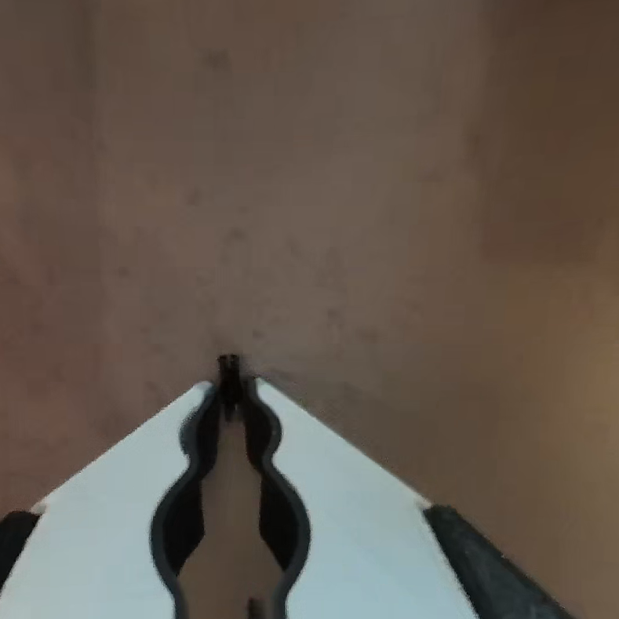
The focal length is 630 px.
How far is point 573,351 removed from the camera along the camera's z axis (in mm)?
160

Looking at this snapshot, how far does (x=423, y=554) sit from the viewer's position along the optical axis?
3.30 inches

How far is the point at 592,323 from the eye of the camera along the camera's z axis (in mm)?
159

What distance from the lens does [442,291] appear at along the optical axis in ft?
0.503

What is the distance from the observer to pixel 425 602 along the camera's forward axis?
0.247 ft

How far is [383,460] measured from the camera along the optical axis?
0.162m

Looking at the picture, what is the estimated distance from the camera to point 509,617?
0.243 ft

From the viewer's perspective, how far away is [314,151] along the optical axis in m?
0.143

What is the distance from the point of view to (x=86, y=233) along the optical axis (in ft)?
0.463
